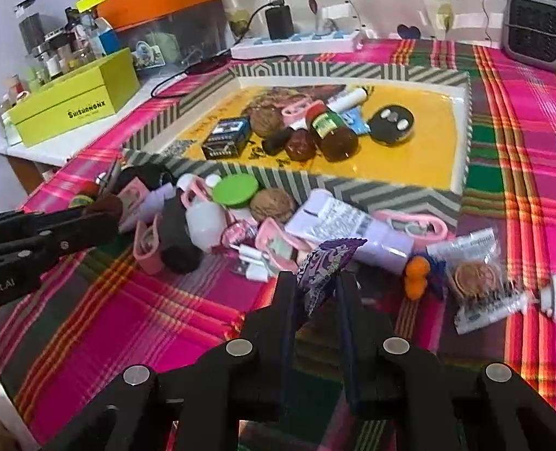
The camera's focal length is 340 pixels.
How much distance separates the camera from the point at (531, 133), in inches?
Around 9.9 inches.
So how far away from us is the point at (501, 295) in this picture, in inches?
Around 5.6 inches.
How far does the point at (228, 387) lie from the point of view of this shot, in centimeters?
Around 6.8 centimeters.
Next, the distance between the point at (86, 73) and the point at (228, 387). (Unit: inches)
Around 24.0 inches.
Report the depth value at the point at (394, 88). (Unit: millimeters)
Around 354 millimeters.
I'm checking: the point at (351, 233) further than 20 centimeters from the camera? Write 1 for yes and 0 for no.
0
